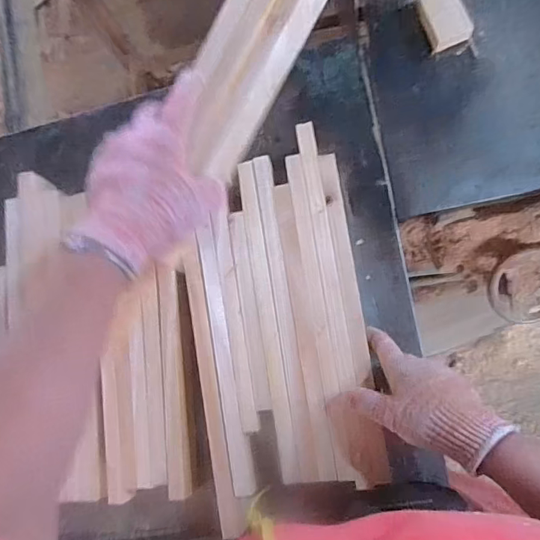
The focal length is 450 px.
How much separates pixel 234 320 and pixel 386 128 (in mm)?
304

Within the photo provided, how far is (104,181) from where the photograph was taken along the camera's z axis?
1.209ft

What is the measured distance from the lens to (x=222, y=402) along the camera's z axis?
1.619 ft

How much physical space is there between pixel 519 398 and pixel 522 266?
0.874 metres

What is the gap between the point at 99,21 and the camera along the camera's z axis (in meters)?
1.345

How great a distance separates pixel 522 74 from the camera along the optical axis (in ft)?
1.859

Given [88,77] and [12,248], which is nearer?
[12,248]

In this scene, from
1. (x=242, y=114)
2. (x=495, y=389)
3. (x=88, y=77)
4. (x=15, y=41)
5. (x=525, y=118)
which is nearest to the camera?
(x=242, y=114)

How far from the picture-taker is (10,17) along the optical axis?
0.823 metres

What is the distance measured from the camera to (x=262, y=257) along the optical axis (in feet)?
1.702

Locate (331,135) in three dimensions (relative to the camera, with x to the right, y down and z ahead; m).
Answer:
(0.076, -0.163, 0.589)

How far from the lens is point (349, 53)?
0.610 m

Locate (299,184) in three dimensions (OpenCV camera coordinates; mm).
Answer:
(32, -93, 529)

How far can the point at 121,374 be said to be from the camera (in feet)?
1.720

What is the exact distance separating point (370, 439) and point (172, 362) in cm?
24.1

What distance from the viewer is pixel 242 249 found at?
20.70 inches

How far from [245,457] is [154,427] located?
0.114 meters

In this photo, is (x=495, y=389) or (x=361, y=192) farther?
(x=495, y=389)

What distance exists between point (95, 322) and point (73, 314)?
0.019 meters

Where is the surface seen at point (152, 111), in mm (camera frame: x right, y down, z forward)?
(-99, -128, 393)

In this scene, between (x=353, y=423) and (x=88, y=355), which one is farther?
(x=353, y=423)

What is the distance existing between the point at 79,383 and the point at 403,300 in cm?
36.4

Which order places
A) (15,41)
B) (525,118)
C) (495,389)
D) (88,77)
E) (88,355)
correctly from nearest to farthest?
(88,355) < (525,118) < (15,41) < (495,389) < (88,77)
